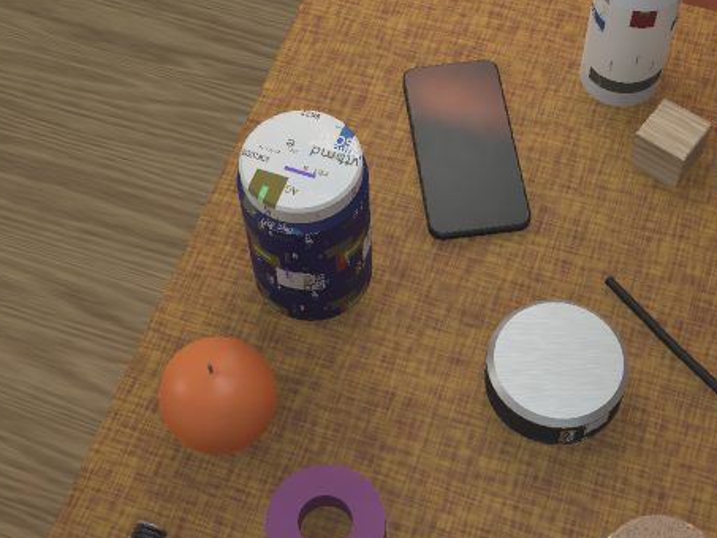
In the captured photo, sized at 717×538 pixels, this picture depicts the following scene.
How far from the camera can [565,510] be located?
77.4 cm

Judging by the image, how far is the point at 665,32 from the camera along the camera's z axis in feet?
2.816

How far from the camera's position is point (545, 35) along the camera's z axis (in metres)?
0.952

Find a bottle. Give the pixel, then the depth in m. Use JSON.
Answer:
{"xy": [637, 0], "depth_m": 0.824}

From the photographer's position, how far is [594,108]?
91.9cm

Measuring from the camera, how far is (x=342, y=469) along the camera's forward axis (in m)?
0.770

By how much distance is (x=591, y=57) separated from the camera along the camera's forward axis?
89.7 cm

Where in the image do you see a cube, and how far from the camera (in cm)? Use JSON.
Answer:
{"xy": [670, 143], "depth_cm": 85.8}

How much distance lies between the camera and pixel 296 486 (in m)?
0.766

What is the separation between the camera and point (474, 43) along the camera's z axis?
0.951m

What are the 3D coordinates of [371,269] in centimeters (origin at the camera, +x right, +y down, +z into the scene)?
(0.8, 0.0, 84.1)
